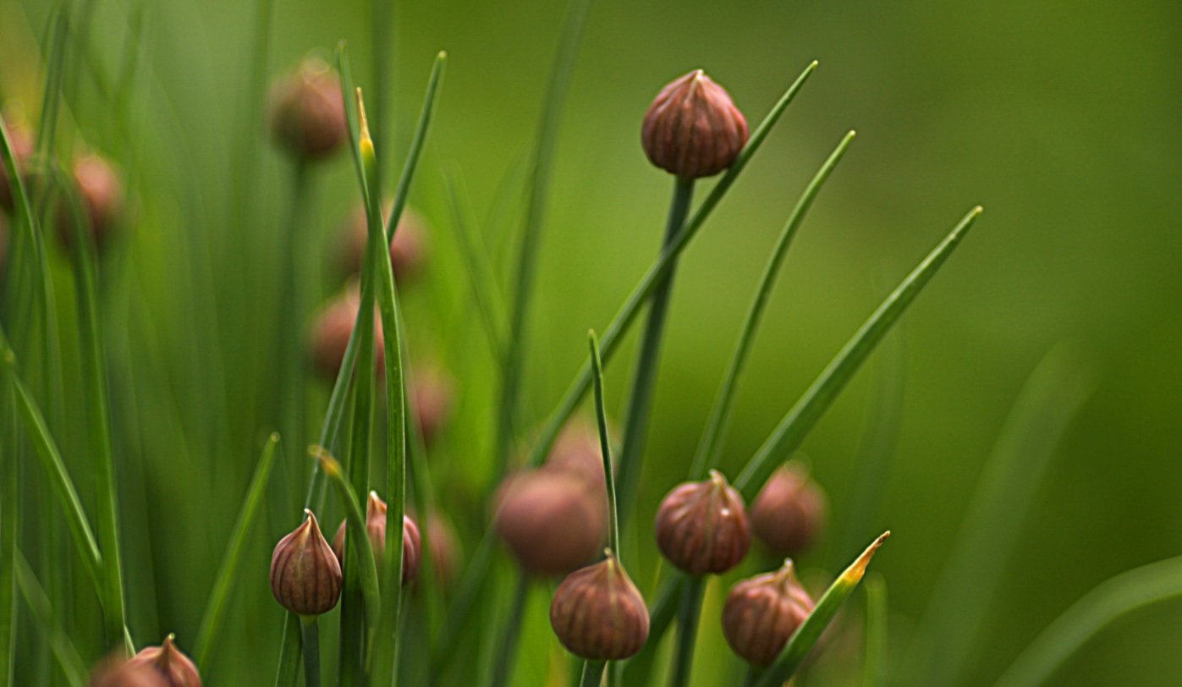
For the chive flower bud at [599, 612], the width is 0.5in.
A grasp on the green stem at [651, 354] requires a jaw opening of about 0.1in.
To fit around the thin green stalk at [98, 425], the fingers should spread 0.1in.
Measured from the camera, the green blade of grass at [657, 274] is 9.8in away.
Measured across, the papery bud husk at [551, 520] comes to 0.5in.
Seen from the camera, the thin green stalk at [98, 425] lies at a depth of 9.3in.
